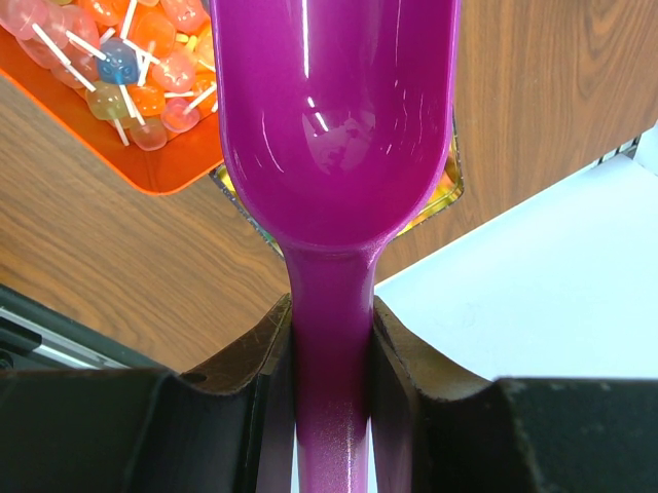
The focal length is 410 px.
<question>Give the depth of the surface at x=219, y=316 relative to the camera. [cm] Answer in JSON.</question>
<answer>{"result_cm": 44.1}</answer>
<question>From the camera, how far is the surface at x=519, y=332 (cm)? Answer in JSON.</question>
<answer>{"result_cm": 51.0}</answer>
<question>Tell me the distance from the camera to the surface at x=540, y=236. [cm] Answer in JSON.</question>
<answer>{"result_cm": 57.5}</answer>
